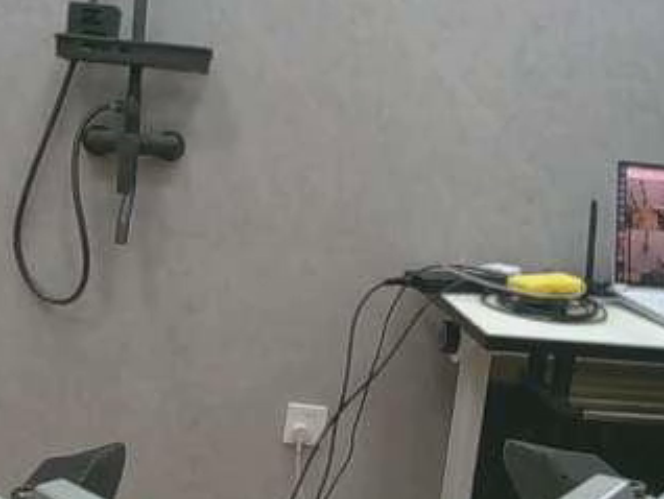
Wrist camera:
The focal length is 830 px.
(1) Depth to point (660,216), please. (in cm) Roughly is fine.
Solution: Around 154 centimeters.
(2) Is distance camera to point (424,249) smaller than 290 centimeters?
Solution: Yes.
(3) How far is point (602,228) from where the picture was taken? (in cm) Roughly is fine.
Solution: Around 172 centimeters.
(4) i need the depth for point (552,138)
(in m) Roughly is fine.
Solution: Around 1.69 meters.
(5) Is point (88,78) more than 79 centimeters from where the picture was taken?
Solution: Yes.
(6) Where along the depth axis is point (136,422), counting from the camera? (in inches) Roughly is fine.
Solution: Around 66 inches.
